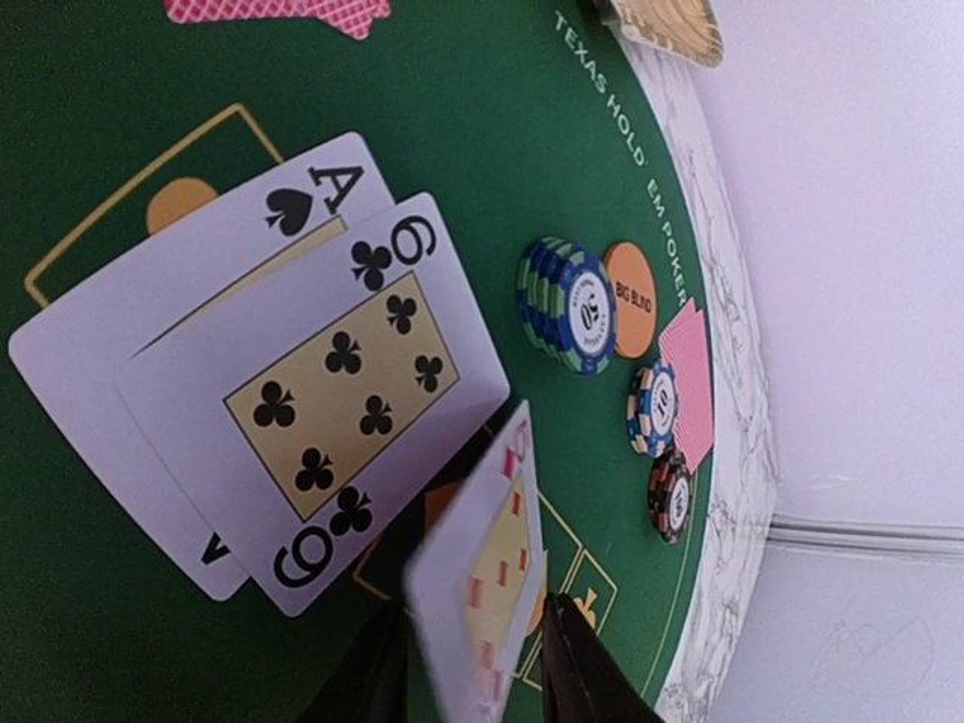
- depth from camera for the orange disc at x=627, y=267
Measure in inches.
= 8.2
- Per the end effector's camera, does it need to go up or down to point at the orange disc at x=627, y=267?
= up
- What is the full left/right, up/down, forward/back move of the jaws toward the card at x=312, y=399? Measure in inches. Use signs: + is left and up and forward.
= (1.3, 1.3, 1.1)
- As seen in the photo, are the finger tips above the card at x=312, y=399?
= no
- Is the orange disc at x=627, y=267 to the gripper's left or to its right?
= right
